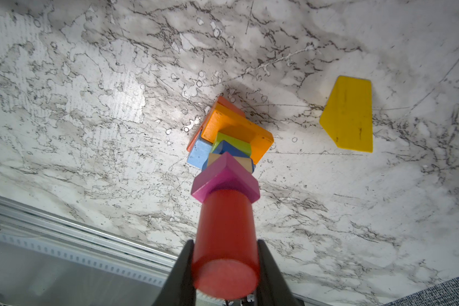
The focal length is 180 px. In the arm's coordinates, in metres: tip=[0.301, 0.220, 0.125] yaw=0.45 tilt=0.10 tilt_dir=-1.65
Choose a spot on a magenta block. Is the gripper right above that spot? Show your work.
Magenta block: pixel (226, 177)
Spot straight below the gripper: (230, 137)
Gap right in the image ≈ 0.000 m
Gap up in the image ≈ 0.027 m, after correcting for the viewing angle (in raw pixels, the point is below the landing spot)
Image right, in the arm's axes = (cos(yaw), sin(yaw)) = (cos(0.45), sin(0.45)) = (0.900, 0.435)
Image up, in the arm's axes = (-sin(yaw), cos(yaw)) = (-0.435, 0.900)
Move = gap right * image right + gap up * image up = 0.000 * (0.900, 0.435) + 0.027 * (-0.435, 0.900) = (-0.012, 0.024) m
Goal = tip + move = (0.301, 0.220) + (-0.012, 0.024) = (0.289, 0.244) m
Length of the move = sqrt((-0.012)^2 + 0.024^2) = 0.027 m
Lined up (within 0.02 m)? 0.027 >= 0.02, so no
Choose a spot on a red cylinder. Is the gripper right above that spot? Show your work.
Red cylinder: pixel (224, 229)
Spot straight below the gripper: (230, 137)
Gap right in the image ≈ 0.000 m
Gap up in the image ≈ 0.023 m, after correcting for the viewing angle (in raw pixels, the point is below the landing spot)
Image right, in the arm's axes = (cos(yaw), sin(yaw)) = (cos(0.45), sin(0.45)) = (0.900, 0.435)
Image up, in the arm's axes = (-sin(yaw), cos(yaw)) = (-0.435, 0.900)
Move = gap right * image right + gap up * image up = 0.000 * (0.900, 0.435) + 0.023 * (-0.435, 0.900) = (-0.010, 0.021) m
Goal = tip + move = (0.301, 0.220) + (-0.010, 0.021) = (0.291, 0.241) m
Length of the move = sqrt((-0.010)^2 + 0.021^2) = 0.023 m
Lined up (within 0.02 m)? 0.023 >= 0.02, so no
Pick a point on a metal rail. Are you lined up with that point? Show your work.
Metal rail: pixel (71, 244)
Spot straight below the gripper: (230, 137)
Gap right in the image ≈ -0.278 m
Gap up in the image ≈ -0.213 m
Image right, in the arm's axes = (cos(yaw), sin(yaw)) = (cos(0.45), sin(0.45)) = (0.900, 0.435)
Image up, in the arm's axes = (-sin(yaw), cos(yaw)) = (-0.435, 0.900)
Move = gap right * image right + gap up * image up = -0.278 * (0.900, 0.435) + (-0.213) * (-0.435, 0.900) = (-0.158, -0.313) m
Goal = tip + move = (0.301, 0.220) + (-0.158, -0.313) = (0.143, -0.093) m
Length of the move = sqrt((-0.158)^2 + (-0.313)^2) = 0.351 m
Lined up (within 0.02 m)? 0.351 >= 0.02, so no
